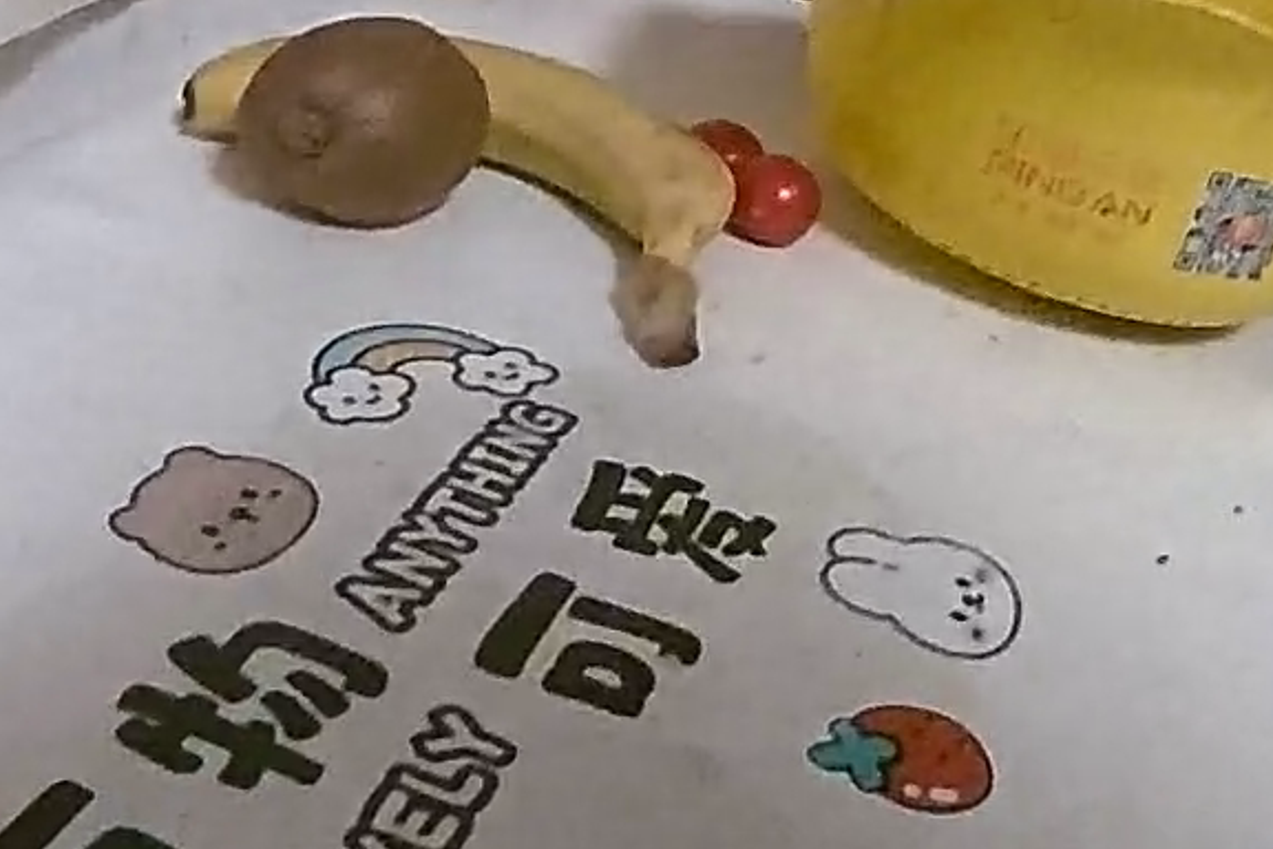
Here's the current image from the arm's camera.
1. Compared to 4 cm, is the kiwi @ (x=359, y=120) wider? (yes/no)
yes
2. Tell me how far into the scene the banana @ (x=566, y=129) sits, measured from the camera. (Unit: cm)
42.8 cm
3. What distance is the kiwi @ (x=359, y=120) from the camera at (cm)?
37.7 cm
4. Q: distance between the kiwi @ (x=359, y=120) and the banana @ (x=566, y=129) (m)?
0.070 m
